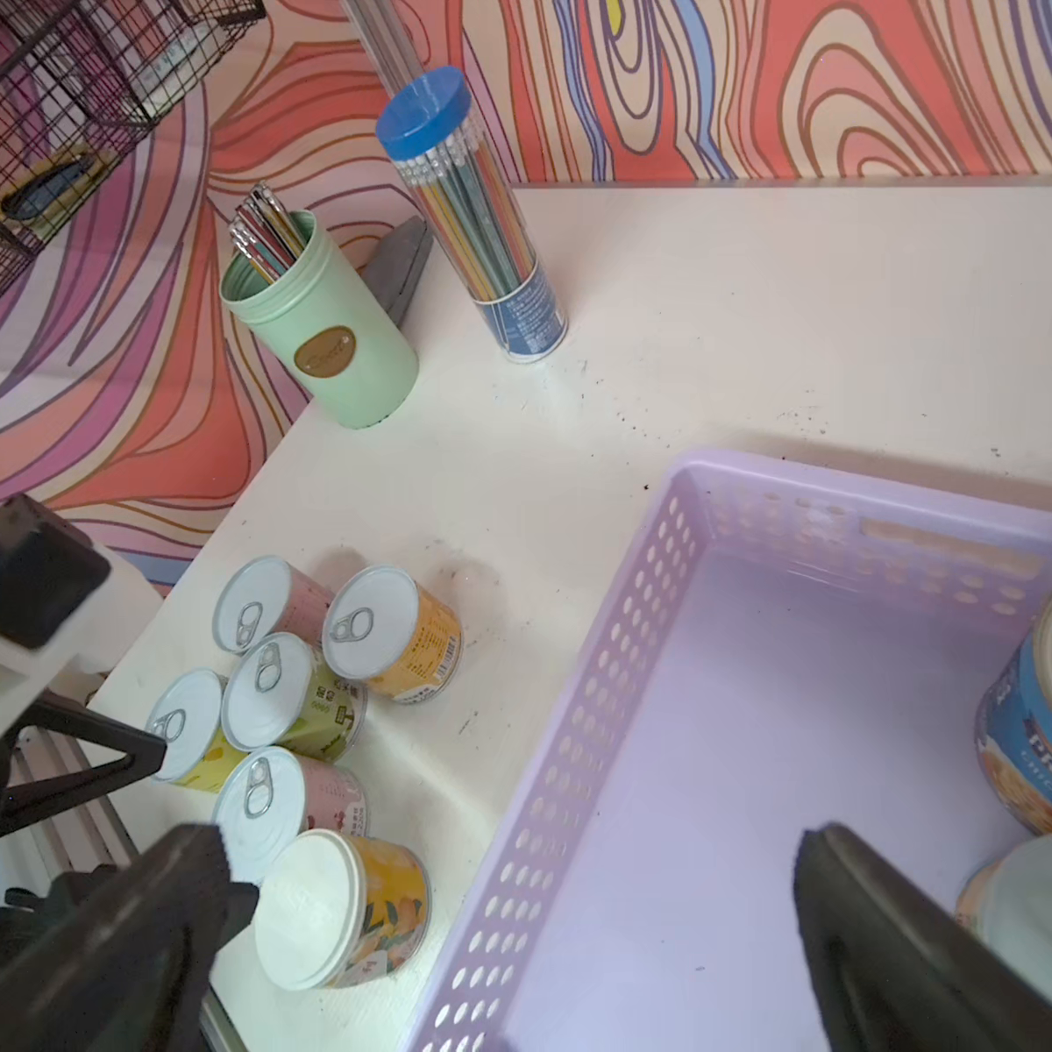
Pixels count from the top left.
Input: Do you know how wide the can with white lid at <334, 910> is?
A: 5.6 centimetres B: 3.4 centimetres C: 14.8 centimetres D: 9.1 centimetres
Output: D
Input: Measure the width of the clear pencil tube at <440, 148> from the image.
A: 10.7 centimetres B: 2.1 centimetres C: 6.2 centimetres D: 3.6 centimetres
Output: C
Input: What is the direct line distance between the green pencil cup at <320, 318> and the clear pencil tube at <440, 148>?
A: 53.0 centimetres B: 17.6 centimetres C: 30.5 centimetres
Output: B
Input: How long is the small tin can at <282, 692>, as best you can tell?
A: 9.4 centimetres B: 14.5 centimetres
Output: A
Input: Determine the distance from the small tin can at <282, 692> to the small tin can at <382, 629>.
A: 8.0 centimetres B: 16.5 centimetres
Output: A
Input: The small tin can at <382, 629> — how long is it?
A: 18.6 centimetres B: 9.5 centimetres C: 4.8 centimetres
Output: B
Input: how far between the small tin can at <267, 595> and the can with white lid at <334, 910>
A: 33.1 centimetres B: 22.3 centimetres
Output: B
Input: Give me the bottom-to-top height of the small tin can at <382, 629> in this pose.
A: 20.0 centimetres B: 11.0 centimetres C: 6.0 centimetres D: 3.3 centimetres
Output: C
